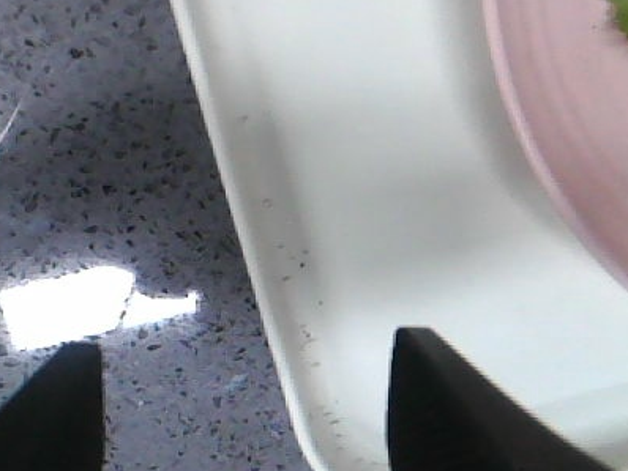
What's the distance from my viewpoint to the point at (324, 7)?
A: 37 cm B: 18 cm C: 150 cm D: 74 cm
B
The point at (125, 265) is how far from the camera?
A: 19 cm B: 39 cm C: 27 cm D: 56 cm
A
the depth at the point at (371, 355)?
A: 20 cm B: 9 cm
A
